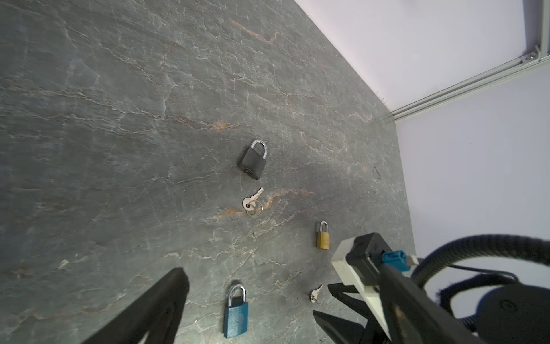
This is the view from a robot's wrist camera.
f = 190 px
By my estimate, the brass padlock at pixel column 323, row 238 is 31 cm from the camera.
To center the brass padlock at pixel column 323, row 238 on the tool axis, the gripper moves 8 cm right and 15 cm down.
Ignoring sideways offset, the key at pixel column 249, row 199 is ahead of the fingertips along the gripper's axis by 14 cm.
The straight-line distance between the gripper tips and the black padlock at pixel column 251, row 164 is 17 cm.
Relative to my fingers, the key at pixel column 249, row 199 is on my left.
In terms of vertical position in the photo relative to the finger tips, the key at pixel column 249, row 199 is further up.
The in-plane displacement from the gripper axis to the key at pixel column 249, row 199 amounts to 3 cm left and 6 cm down.
